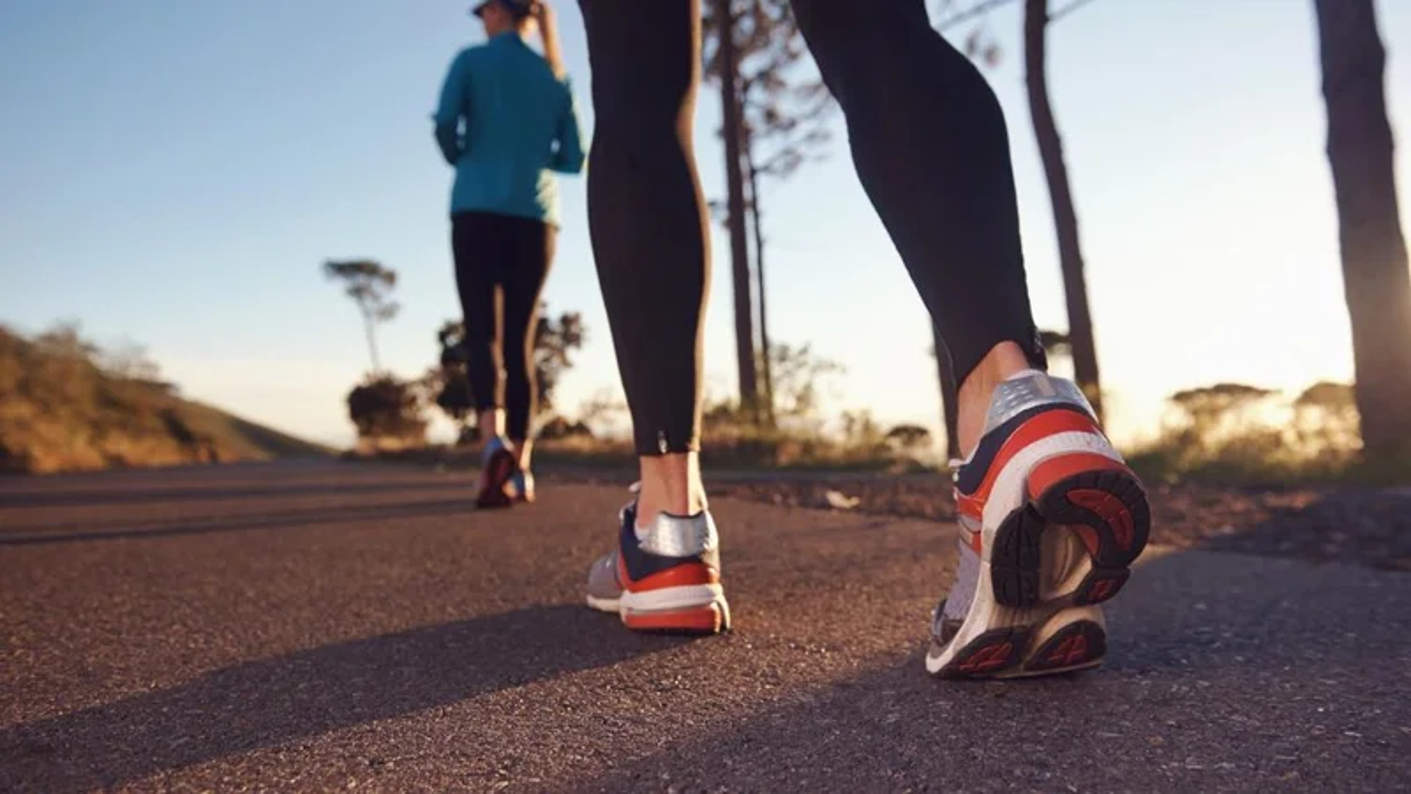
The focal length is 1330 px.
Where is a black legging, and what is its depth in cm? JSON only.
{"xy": [501, 307], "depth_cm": 443.6}
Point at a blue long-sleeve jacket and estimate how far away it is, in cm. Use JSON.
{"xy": [508, 129], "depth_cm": 434.6}
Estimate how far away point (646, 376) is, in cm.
209.4
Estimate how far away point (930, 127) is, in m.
1.859
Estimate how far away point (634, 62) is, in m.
2.075
